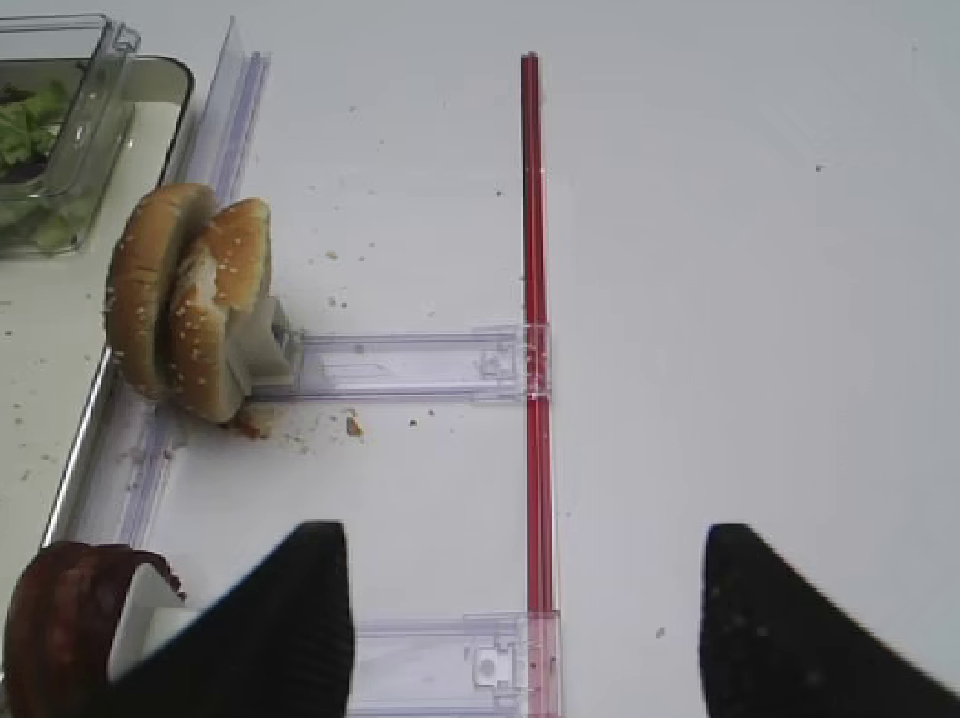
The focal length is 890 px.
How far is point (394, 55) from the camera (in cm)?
54.1
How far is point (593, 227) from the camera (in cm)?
45.6
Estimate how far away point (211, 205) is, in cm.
36.6
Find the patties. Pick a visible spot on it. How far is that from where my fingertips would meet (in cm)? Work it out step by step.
Where the fingertips would meet: pixel (527, 591), depth ≈ 11.9 cm
Patties: pixel (66, 636), depth ≈ 27.4 cm
Forward = object depth − fingertip depth = 27.4 − 11.9 = 15.5 cm
Right of the fingertips ≈ -14.0 cm
Down from the fingertips ≈ 5.6 cm
Straight-line distance = √(forward² + right² + down²) = √(15.5² + (-14.0)² + 5.6²) = 21.6 cm
